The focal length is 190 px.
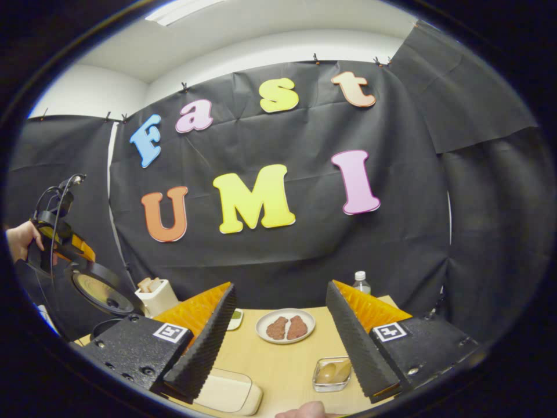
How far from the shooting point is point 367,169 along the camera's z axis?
0.721 m

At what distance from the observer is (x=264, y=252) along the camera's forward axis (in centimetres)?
78.3

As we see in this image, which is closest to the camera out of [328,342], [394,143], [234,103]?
[328,342]

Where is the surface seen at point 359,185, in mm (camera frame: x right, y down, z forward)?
(341, -114, 726)

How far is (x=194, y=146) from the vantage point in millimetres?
838

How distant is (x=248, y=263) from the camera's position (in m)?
0.787

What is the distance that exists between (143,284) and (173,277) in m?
0.270

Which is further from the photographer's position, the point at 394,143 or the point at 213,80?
the point at 213,80

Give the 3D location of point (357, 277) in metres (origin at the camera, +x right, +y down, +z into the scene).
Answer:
(0.225, 0.222, 0.464)

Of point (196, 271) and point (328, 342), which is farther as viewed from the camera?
point (196, 271)

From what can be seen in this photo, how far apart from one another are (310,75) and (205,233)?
3.664ft

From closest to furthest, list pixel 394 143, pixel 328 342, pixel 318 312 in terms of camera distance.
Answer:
1. pixel 328 342
2. pixel 318 312
3. pixel 394 143

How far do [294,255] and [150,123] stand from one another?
3.894 ft

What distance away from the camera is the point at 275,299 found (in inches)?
30.19

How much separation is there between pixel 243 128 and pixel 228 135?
0.083 meters

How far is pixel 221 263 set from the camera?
804 mm

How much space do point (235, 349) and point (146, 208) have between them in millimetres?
870

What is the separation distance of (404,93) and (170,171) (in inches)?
54.74

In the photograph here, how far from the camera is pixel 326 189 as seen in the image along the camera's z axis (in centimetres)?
75.4

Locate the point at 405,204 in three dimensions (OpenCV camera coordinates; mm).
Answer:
(554, -28, 676)

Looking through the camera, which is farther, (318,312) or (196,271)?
(196,271)

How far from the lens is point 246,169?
82.2 cm

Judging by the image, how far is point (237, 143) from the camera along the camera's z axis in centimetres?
82.3
